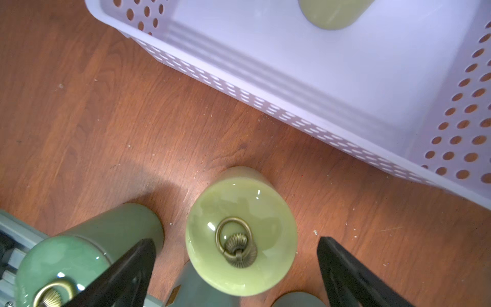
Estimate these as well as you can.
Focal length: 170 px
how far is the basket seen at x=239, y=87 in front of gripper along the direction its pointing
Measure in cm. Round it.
7 cm more.

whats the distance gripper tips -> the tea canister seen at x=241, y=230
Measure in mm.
Approximately 17 mm.

